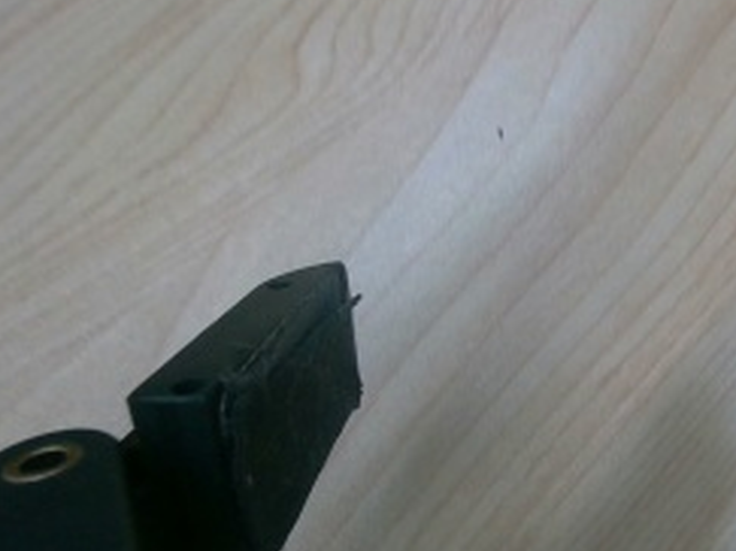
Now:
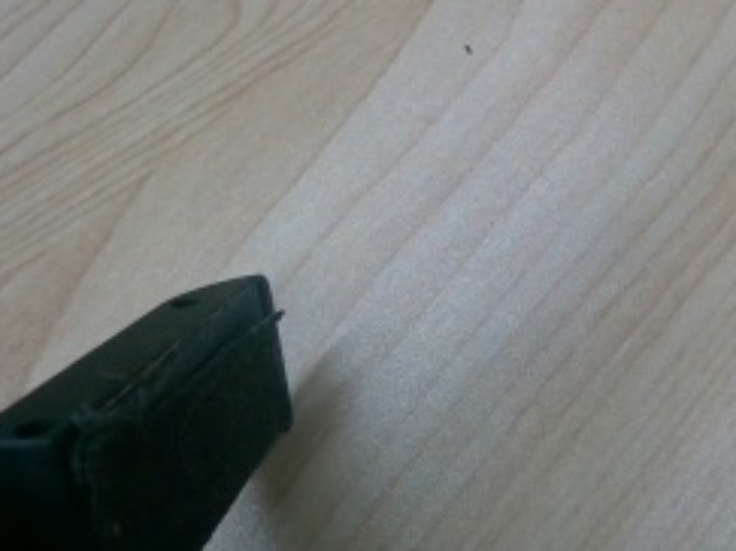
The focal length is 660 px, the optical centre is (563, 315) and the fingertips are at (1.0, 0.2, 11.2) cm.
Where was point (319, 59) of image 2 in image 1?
[370, 132]
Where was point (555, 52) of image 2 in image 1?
[575, 140]
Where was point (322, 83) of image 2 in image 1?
[373, 157]
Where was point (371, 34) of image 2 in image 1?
[416, 111]
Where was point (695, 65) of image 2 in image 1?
[693, 160]
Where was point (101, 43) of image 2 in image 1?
[178, 103]
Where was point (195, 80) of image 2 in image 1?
[262, 145]
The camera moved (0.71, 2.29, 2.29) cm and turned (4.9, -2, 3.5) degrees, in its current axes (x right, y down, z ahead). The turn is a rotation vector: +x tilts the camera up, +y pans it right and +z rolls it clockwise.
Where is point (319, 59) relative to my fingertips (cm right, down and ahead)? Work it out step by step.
Match in image 1: (370, 132)
Lens distortion: small
Corrected for the turn = (370, 132) rotated by (-4.9, 2, -3.5) degrees = (389, 204)
Disparity in y = 204 - 59 = 145 px
Pixels from centre = 204 - 315 = -111 px
Depth = (focal length × move down - pixels from centre × move ahead) / disparity = (660 × 2.29 - (-111) × 2.29) / 145 = (1511.4 - (-254.19)) / 145 = 1765.59 / 145 = 12.2 cm
Right of the camera = (x - centre x) × depth / focal length = (319 - 563) × 12.2 / 660 = -4.5 cm
Down from the camera = (y - centre y) × depth / focal length = (59 - 315) × 12.2 / 660 = -4.7 cm
From the fingertips = (right, down, depth) - fingertips = (-4.5, -4.7, 12.2) - (1.0, 0.2, 11.2) = (-5.5, -4.9, 1.0) cm
Is that point where the fingertips would close? no
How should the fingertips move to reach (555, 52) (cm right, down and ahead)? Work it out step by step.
Match in image 1: (575, 140)
Lens distortion: small
Corrected for the turn = (575, 140) rotated by (-4.9, 2, -3.5) degrees = (589, 198)
Disparity in y = 198 - 52 = 146 px
Pixels from centre = 198 - 315 = -117 px
Depth = (focal length × move down - pixels from centre × move ahead) / disparity = (660 × 2.29 - (-117) × 2.29) / 146 = (1511.4 - (-267.93)) / 146 = 1779.33 / 146 = 12.2 cm
Right of the camera = (x - centre x) × depth / focal length = (555 - 563) × 12.2 / 660 = -0.1 cm
Down from the camera = (y - centre y) × depth / focal length = (52 - 315) × 12.2 / 660 = -4.9 cm
From the fingertips = (right, down, depth) - fingertips = (-0.1, -4.9, 12.2) - (1.0, 0.2, 11.2) = (-1.1, -5.1, 1.0) cm
Is that point where the fingertips would close? no
